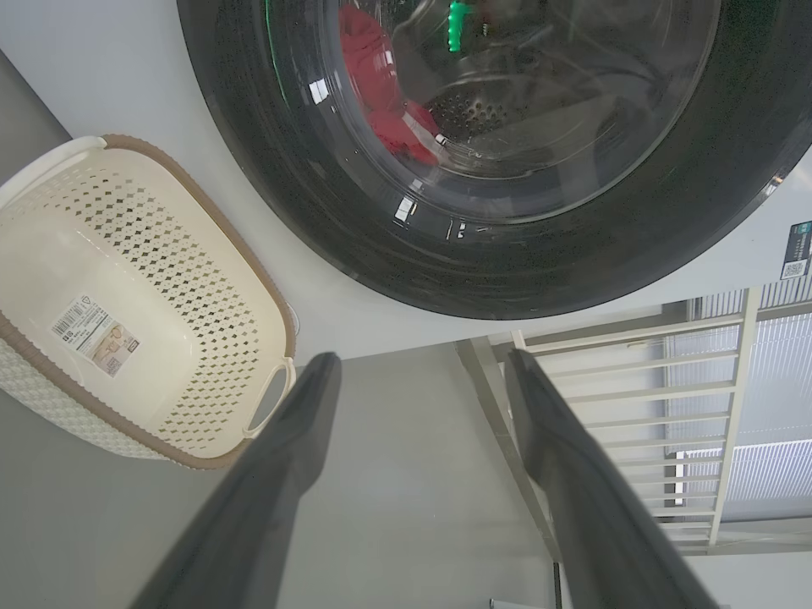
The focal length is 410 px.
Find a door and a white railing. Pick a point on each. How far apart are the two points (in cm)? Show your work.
Door: at (557, 270), depth ~ 40.5 cm
White railing: at (640, 398), depth ~ 182.0 cm
Gap across the image ~ 92.1 cm
Depth gap = 182.0 - 40.5 = 141.5 cm
Straight-line distance = sqrt(gap across the image**2 + depth gap**2) = sqrt(92.1**2 + 141.5**2) = 168.8 cm
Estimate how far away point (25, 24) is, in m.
0.350
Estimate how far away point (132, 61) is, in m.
0.362
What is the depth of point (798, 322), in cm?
146.5
